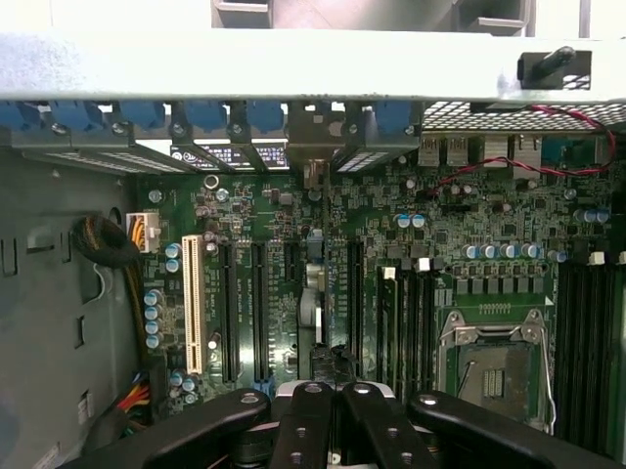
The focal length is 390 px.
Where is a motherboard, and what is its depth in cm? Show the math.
Position in the image: (446, 285)
Edges: (145, 269), (613, 293)
Apparent size = √((613 − 145)² + (293 − 269)²) = 469 px
Real size ≈ 31.1 cm
Depth = focal length × real size ÷ apparent size = 390 × 31.1 ÷ 469 = 25.9 cm
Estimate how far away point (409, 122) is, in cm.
13.2
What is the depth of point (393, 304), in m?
0.248
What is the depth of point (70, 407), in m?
0.179
